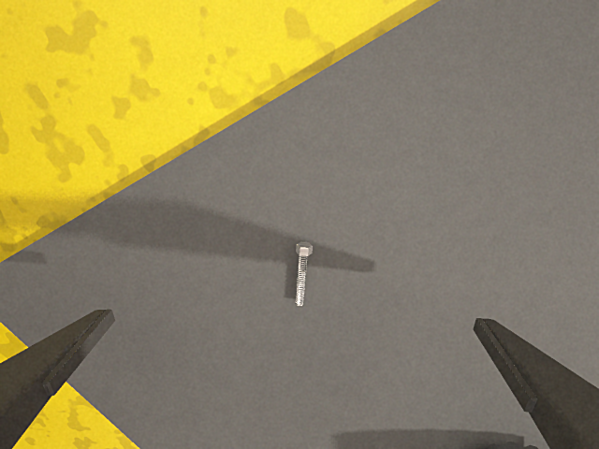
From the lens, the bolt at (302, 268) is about 11 centimeters away.
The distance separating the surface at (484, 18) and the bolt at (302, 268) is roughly 8 centimeters.
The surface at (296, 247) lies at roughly 11 centimeters from the camera.
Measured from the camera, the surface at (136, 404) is 15 centimeters away.
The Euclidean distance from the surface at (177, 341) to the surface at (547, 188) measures 14 centimeters.
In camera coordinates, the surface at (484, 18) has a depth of 8 centimeters.
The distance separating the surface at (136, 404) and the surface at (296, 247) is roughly 11 centimeters.
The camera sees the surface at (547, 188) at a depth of 10 centimeters.
